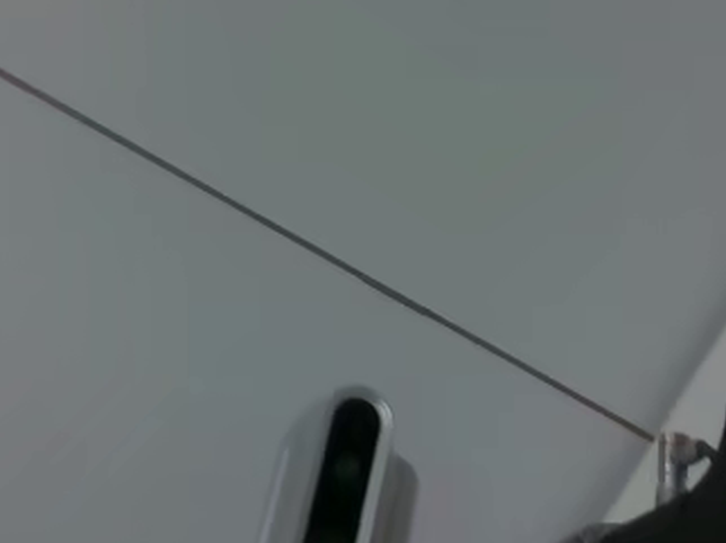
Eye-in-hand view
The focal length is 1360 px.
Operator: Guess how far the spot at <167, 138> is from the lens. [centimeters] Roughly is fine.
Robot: 77 centimeters
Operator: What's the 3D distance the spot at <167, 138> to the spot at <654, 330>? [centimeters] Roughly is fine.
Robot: 31 centimeters
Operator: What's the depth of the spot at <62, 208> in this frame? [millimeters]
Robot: 774 millimeters
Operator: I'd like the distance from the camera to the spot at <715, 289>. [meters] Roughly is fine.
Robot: 0.83 meters
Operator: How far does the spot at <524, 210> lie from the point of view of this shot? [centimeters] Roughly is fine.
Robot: 81 centimeters
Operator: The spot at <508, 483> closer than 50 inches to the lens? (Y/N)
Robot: Y
